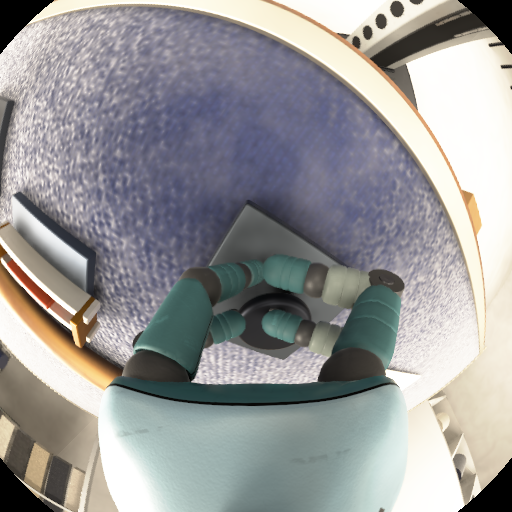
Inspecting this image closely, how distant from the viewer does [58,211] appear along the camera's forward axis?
0.122 metres

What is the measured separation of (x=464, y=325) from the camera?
24.6 centimetres

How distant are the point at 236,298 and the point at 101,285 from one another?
0.151 meters

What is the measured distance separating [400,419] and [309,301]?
130mm

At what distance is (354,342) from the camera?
45 millimetres

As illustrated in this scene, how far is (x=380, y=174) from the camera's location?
120 millimetres

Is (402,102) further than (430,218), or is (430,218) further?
(430,218)

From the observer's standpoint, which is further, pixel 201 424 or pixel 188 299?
pixel 188 299

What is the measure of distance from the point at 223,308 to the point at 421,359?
447mm

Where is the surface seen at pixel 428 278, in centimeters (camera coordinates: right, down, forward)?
(20.6, 2.7, 16.9)

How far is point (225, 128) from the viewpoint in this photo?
0.351 ft

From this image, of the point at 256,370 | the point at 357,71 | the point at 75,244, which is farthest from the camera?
the point at 256,370

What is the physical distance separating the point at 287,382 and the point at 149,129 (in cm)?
33.9

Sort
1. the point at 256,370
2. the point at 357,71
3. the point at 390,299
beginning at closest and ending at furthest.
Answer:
the point at 390,299
the point at 357,71
the point at 256,370

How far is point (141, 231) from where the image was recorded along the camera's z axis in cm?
13.8

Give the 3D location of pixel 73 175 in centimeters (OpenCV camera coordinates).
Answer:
(-16.1, -7.1, 10.9)

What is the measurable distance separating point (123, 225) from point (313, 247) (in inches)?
5.88

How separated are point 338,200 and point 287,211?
3.9 centimetres

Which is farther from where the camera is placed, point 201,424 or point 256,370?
point 256,370

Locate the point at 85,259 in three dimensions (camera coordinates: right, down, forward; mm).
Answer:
(-153, 3, 129)

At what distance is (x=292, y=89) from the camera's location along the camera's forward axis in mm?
94

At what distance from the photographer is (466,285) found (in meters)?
0.184

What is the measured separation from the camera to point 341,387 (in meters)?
0.032
